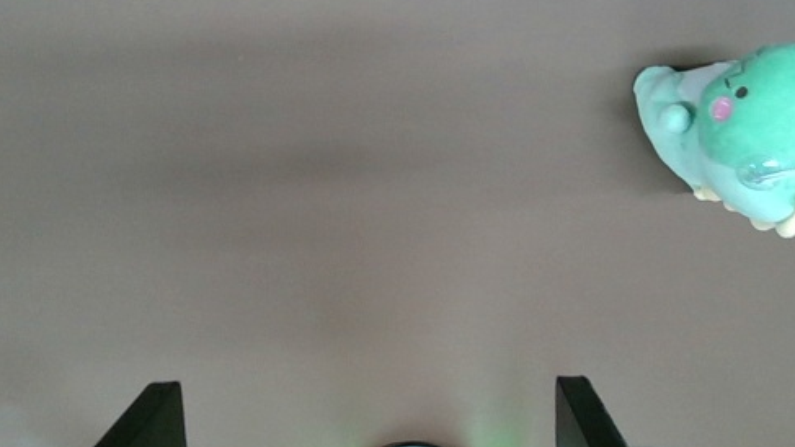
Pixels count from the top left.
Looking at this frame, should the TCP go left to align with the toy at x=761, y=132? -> no
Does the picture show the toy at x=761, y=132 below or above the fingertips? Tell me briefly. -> In the picture, the toy at x=761, y=132 is above the fingertips.
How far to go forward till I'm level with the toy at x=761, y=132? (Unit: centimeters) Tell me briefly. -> Around 25.2 cm to go.
